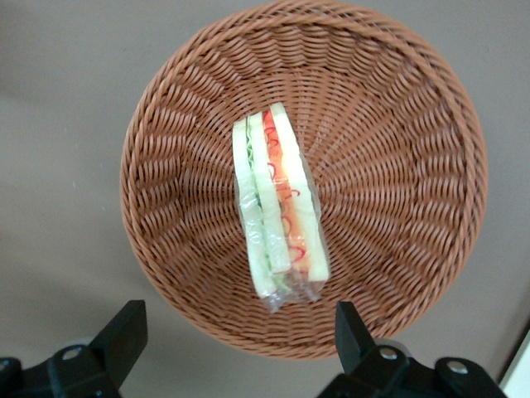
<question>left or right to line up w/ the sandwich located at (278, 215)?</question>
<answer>right</answer>
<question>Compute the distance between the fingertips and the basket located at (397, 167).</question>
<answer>7.8 inches</answer>
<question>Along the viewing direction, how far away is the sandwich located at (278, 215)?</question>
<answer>7.8 inches</answer>
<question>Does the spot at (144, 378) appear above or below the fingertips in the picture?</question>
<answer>below</answer>
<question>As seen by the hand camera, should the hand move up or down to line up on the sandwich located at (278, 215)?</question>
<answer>up</answer>
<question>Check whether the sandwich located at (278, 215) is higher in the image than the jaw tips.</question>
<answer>yes</answer>
